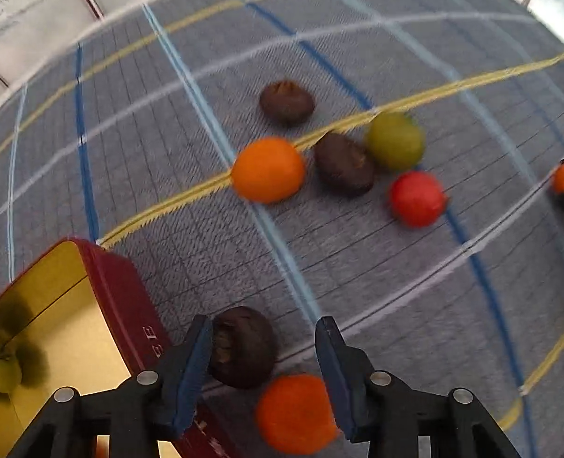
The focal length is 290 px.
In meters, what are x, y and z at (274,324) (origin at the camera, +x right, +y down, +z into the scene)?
(-0.004, 0.050, 0.145)

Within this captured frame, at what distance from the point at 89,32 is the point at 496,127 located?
505mm

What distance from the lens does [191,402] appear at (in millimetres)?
74

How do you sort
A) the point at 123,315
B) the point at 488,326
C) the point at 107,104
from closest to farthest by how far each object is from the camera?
the point at 123,315, the point at 488,326, the point at 107,104

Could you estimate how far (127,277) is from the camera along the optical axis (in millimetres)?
142

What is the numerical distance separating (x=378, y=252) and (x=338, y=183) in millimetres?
44

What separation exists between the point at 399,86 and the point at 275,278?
6.94 inches

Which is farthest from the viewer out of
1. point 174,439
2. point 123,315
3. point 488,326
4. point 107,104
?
point 107,104

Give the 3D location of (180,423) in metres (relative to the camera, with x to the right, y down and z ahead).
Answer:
(-0.027, 0.052, 0.061)

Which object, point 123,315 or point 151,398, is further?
point 123,315

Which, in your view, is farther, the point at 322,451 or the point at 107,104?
the point at 107,104

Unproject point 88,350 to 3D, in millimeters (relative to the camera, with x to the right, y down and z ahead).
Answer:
(-122, 77, 141)

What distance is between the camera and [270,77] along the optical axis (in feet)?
0.662

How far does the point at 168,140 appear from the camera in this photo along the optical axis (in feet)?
0.614

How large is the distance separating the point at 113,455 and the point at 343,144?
0.523 feet

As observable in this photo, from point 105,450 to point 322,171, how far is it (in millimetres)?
221

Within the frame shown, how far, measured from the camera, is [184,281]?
0.506 feet

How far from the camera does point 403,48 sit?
21.3 centimetres

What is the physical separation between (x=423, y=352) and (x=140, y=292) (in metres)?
0.163

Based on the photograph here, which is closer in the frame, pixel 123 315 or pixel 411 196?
pixel 123 315

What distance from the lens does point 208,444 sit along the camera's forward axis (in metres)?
0.104

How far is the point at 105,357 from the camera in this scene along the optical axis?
0.141 metres

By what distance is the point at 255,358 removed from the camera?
0.386ft
